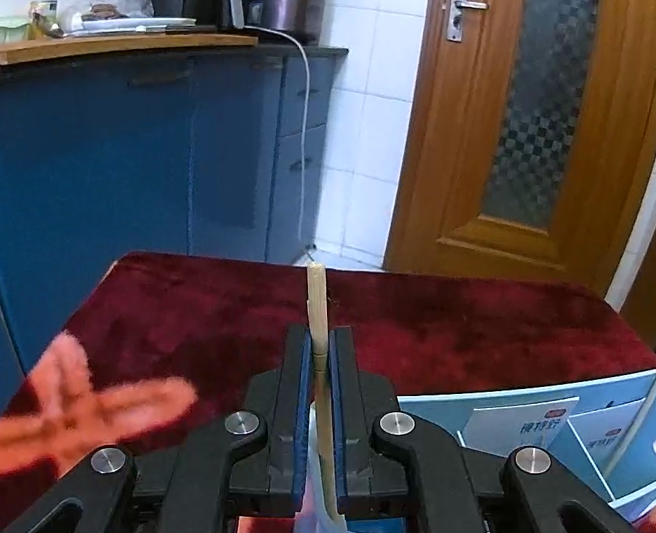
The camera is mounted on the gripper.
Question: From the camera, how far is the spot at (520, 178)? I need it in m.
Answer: 1.30 m.

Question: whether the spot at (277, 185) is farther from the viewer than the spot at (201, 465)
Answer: Yes.

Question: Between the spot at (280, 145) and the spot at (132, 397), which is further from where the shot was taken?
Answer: The spot at (280, 145).

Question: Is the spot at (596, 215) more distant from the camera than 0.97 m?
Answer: Yes.

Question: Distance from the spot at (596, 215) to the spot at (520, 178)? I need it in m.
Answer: 0.31 m.

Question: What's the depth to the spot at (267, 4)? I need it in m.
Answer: 1.13 m.

